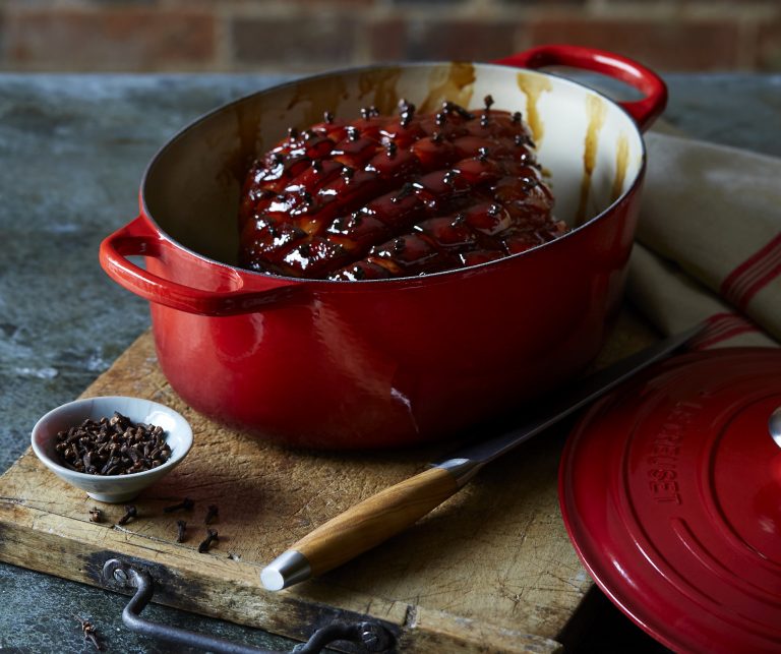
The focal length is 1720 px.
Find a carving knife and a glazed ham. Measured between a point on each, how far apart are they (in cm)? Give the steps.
Carving knife: pixel (440, 480), depth ~ 88.1 cm
Glazed ham: pixel (395, 196), depth ~ 94.4 cm
Offset across the image ~ 15.2 cm
Depth offset = 94.4 - 88.1 = 6.3 cm
Distance = sqrt(offset across the image**2 + depth offset**2) = sqrt(15.2**2 + 6.3**2) = 16.5 cm
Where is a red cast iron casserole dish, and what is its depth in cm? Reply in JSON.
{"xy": [409, 318], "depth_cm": 87.7}
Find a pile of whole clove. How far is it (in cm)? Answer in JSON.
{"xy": [113, 447], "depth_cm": 90.4}
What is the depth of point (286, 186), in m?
0.973
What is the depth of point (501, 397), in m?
0.934
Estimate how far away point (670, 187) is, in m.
1.126
